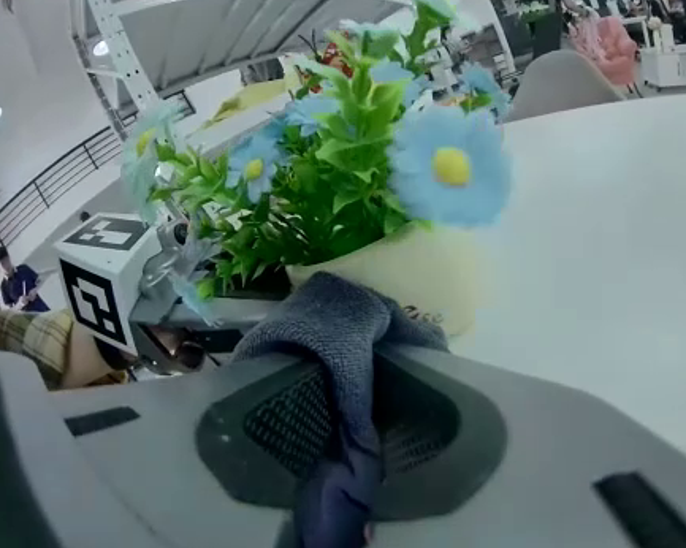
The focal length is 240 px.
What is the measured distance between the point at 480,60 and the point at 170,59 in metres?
5.546

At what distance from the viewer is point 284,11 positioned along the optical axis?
655 mm

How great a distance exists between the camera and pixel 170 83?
0.729m

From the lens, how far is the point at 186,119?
5282 mm

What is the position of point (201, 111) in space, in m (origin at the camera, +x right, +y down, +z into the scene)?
(-4.011, -4.278, 5.146)

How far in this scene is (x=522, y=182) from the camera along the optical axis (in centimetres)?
19.0

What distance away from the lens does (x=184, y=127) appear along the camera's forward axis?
17.839ft

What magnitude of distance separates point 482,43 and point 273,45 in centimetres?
492.1

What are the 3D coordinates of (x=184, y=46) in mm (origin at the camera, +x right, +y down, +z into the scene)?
(-617, -801, 553)

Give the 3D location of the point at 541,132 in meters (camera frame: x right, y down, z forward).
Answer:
(0.272, -0.182, 0.229)

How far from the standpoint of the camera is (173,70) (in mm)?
662

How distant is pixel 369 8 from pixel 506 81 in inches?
169.30

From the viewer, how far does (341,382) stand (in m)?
0.086

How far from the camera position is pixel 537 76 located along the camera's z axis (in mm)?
534

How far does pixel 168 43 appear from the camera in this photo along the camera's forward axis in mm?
478
